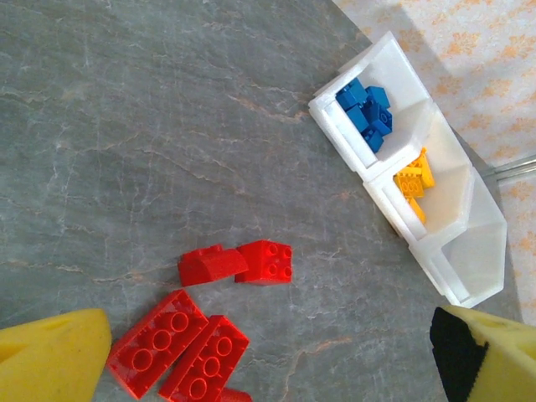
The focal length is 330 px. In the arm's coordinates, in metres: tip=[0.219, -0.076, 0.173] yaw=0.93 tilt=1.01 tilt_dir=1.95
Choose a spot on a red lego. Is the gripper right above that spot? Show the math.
Red lego: at (153, 343)
Where the gripper would land: (109, 323)
Gap right in the picture ~ 0.023 m
Gap up in the picture ~ -0.013 m
Picture right, in the arm's axes = (cos(yaw), sin(yaw)) = (cos(0.93), sin(0.93)) = (0.598, 0.802)
Picture up, in the arm's axes = (-sin(yaw), cos(yaw)) = (-0.802, 0.598)
Move = gap right * picture right + gap up * picture up = 0.023 * (0.598, 0.802) + (-0.013) * (-0.802, 0.598) = (0.024, 0.011) m
New position = tip + move = (0.219, -0.076) + (0.024, 0.011) = (0.243, -0.065) m
Length of the move = sqrt(0.024**2 + 0.011**2) = 0.026 m
Lined up (within 0.02 m)? 0.026 >= 0.02, so no
